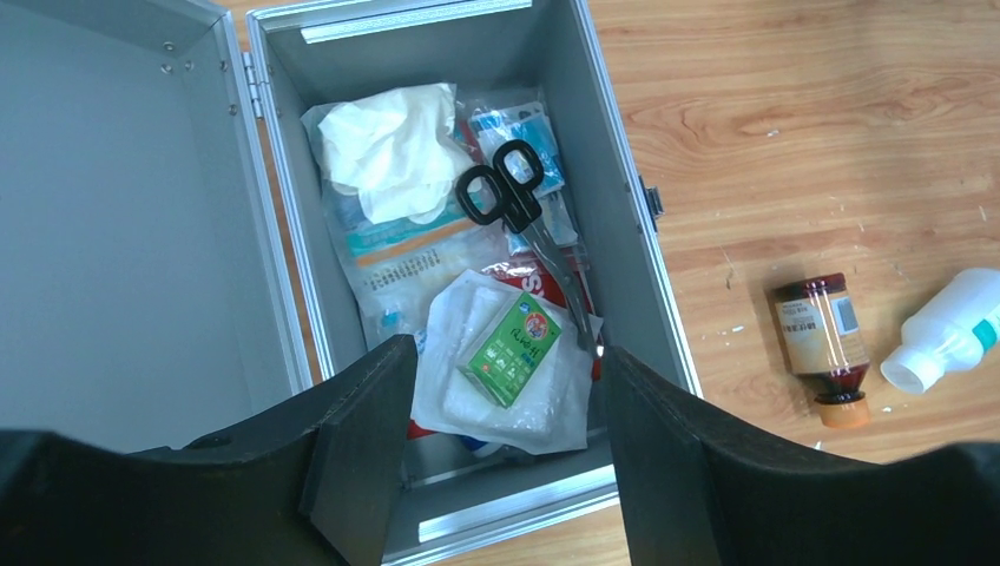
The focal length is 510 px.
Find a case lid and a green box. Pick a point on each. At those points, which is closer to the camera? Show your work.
Case lid: at (118, 212), depth ≈ 20.4 cm
Green box: at (515, 346), depth ≈ 27.5 cm
Comparison: 20.4 < 27.5
Closer to the camera: case lid
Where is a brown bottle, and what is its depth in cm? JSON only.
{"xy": [822, 346], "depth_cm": 32.2}
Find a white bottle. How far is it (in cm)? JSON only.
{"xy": [949, 342], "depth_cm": 33.0}
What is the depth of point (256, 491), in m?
0.058
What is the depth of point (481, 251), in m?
0.307
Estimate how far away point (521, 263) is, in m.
0.314
